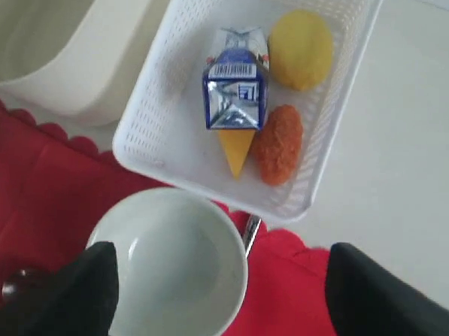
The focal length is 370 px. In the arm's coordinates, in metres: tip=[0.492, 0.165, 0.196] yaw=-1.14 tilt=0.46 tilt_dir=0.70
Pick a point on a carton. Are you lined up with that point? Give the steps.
Carton: at (235, 90)
Spot straight below the gripper: (249, 224)
Error right in the image ≈ -0.008 m
Error up in the image ≈ 0.102 m
Image right, in the arm's axes = (cos(yaw), sin(yaw)) = (cos(-1.14), sin(-1.14)) = (0.418, -0.909)
Image up, in the arm's axes = (-sin(yaw), cos(yaw)) = (0.909, 0.418)
Move = error right · image right + error up · image up = -0.008 · (0.418, -0.909) + 0.102 · (0.909, 0.418) = (0.089, 0.050) m
Goal = tip + move = (0.492, 0.165) + (0.089, 0.050) = (0.581, 0.215) m
Distance to move = √(0.089² + 0.050²) = 0.102 m
Lined up (within 0.02 m)? 0.102 ≥ 0.02, so no
